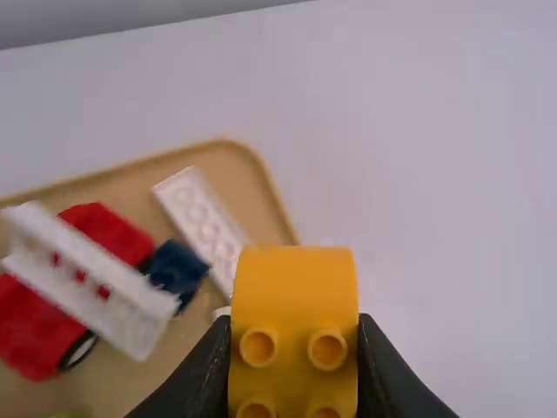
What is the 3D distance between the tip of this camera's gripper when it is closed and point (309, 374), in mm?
15

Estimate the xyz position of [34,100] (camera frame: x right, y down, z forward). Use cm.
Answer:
(-19.0, -8.4, 25.3)

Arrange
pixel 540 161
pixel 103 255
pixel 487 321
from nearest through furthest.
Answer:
pixel 103 255 → pixel 487 321 → pixel 540 161

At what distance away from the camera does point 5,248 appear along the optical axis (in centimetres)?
21.2

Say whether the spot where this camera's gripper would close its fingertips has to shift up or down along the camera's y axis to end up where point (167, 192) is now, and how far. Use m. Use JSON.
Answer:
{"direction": "up", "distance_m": 0.048}

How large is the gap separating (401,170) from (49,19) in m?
0.32

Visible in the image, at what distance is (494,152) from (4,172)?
40.2cm

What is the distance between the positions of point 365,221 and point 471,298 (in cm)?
10.2

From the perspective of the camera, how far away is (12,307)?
18.1cm

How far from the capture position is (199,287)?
0.750 ft

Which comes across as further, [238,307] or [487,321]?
[487,321]

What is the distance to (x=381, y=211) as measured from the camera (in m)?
0.28

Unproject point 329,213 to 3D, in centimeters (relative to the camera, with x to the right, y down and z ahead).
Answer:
(3.4, 0.1, 26.6)

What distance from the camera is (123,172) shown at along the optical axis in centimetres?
24.2

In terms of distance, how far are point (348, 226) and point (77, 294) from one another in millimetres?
185

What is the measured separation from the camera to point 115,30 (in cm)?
30.2

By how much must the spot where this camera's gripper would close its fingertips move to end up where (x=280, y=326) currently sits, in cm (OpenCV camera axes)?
(-0.2, -0.6, -1.1)

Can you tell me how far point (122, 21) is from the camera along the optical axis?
0.30 metres

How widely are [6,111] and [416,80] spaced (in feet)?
1.14

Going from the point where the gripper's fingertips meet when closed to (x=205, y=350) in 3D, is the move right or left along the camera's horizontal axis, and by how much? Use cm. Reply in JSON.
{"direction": "left", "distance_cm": 1.7}

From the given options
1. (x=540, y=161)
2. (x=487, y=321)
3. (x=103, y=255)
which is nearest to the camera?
(x=103, y=255)

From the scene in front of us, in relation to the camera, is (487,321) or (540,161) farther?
(540,161)

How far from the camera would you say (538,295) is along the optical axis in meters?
0.28

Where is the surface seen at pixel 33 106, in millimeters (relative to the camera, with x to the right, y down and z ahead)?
(-189, -79, 252)

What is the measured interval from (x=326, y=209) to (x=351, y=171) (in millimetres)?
41

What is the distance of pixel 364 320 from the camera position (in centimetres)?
8.8
